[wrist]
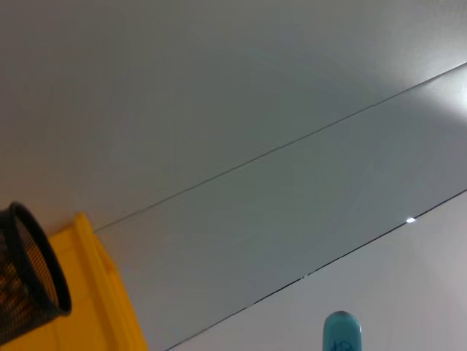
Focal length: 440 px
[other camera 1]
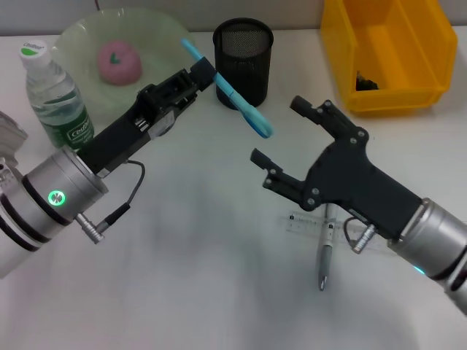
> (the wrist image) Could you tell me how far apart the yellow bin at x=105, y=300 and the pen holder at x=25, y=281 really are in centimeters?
16.7 cm
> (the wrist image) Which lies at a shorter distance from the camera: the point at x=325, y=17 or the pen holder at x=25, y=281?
the pen holder at x=25, y=281
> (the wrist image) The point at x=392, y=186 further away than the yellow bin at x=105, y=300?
yes
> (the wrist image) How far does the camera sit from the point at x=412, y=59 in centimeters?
55.6 cm
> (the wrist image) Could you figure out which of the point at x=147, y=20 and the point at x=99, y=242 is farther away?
the point at x=99, y=242
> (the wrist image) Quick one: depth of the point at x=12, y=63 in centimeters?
33.8 cm
